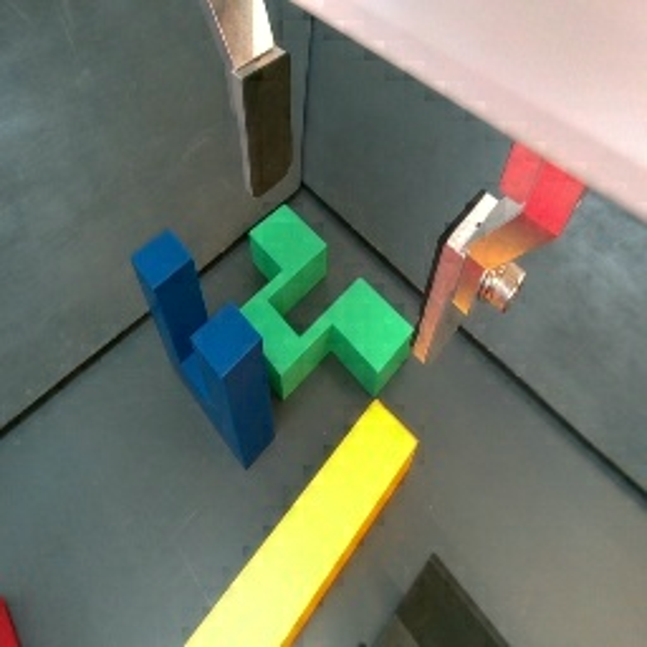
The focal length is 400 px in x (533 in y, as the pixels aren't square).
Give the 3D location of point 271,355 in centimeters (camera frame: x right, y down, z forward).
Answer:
(-3.4, 1.7, 30.8)

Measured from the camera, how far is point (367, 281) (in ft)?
1.26

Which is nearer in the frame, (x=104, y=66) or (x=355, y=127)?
(x=104, y=66)

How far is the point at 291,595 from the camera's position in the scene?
0.738 ft

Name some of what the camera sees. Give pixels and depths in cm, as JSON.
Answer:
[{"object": "green stepped block", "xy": [372, 322], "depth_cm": 32.4}]

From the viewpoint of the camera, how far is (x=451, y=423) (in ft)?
1.03

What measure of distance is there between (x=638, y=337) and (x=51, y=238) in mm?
441

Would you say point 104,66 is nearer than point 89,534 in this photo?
No

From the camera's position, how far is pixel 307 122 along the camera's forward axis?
0.43 meters

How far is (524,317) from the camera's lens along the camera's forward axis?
12.68 inches

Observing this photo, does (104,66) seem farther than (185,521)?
Yes

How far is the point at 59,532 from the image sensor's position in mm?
275

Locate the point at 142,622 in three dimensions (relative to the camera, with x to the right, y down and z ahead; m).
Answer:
(-0.111, 0.142, 0.250)

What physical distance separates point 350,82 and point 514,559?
0.34m

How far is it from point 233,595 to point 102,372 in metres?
0.20

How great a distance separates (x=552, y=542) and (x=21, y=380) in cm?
40.6

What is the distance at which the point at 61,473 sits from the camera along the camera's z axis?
0.29m

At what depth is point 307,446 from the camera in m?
0.31
